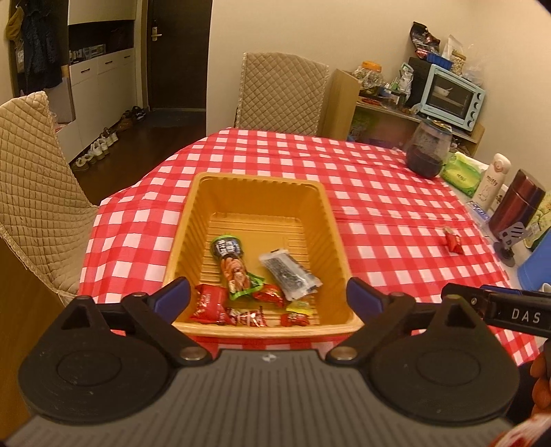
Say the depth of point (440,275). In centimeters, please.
38.6 centimeters.
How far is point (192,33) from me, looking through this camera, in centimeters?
230.7 centimeters.
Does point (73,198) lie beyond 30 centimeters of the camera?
Yes.
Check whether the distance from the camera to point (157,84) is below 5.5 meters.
Yes.
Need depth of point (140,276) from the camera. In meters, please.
0.324 meters.
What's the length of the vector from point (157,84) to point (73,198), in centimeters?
260.1 centimeters.
